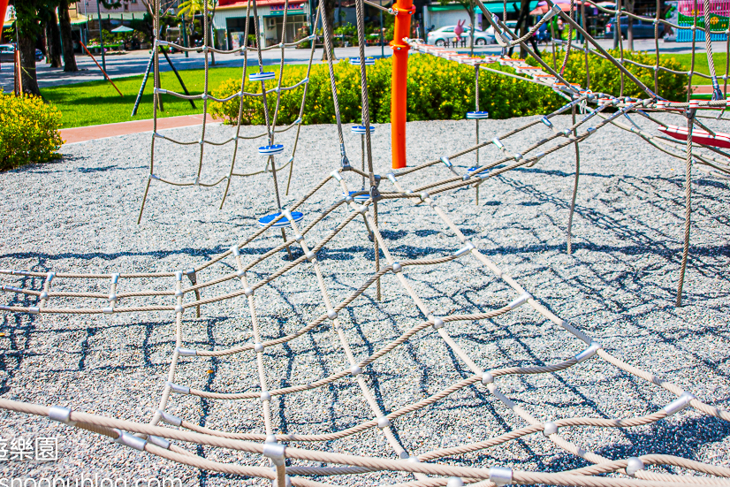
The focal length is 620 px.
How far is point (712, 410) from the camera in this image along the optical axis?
1.62 metres

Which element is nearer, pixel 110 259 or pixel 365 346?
pixel 365 346

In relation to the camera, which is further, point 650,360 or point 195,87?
point 195,87

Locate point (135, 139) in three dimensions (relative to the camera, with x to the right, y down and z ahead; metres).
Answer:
(-3.03, -1.38, 8.09)

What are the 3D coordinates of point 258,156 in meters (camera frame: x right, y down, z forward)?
(-1.21, -0.99, 7.01)

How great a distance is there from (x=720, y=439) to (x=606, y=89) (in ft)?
25.4

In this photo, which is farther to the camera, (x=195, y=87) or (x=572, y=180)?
(x=195, y=87)

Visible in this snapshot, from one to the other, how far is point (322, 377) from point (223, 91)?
23.5ft

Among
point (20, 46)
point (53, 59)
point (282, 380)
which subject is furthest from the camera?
point (53, 59)

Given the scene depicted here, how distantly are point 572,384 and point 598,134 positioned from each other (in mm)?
5291

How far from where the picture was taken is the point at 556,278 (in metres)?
3.63

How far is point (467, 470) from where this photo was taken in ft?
5.00

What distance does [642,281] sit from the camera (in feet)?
11.7

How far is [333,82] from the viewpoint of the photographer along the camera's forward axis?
3.05 m

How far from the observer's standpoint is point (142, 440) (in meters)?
1.69

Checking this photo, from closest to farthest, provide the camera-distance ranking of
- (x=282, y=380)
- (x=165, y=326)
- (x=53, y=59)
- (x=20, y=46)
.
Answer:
(x=282, y=380)
(x=165, y=326)
(x=20, y=46)
(x=53, y=59)

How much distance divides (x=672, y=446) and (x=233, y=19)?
4652cm

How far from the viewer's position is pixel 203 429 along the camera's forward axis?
2140 millimetres

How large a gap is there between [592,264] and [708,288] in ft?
2.04

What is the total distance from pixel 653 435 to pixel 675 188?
340 centimetres

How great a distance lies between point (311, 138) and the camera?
7.92 meters

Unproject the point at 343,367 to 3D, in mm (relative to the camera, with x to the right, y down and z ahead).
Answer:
(-99, 562, 2836)

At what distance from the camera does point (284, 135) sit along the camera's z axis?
843 centimetres
